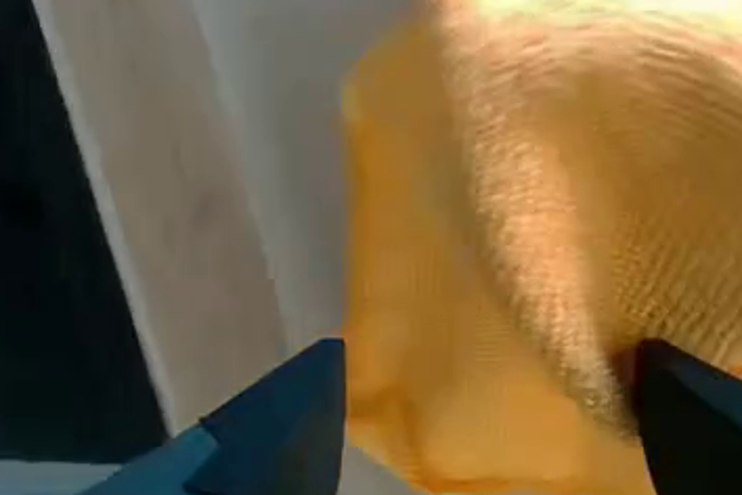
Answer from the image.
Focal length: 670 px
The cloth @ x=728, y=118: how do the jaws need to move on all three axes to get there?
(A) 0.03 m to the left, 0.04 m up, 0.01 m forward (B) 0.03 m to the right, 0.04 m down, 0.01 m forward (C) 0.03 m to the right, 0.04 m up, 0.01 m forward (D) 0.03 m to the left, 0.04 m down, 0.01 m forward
C
